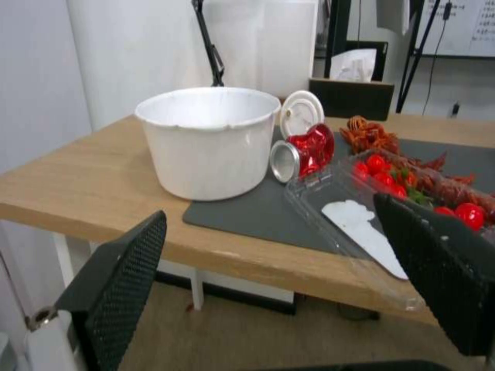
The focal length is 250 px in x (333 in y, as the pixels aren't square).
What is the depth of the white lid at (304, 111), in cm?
46.5
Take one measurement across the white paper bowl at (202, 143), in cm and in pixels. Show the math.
Actual size ≈ 17.7 cm
Edges: (148, 143), (270, 143)
Size in the image = 270 - 148 = 122 px
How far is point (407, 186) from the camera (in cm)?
35.3
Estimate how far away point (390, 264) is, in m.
0.264
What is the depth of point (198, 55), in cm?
90.2
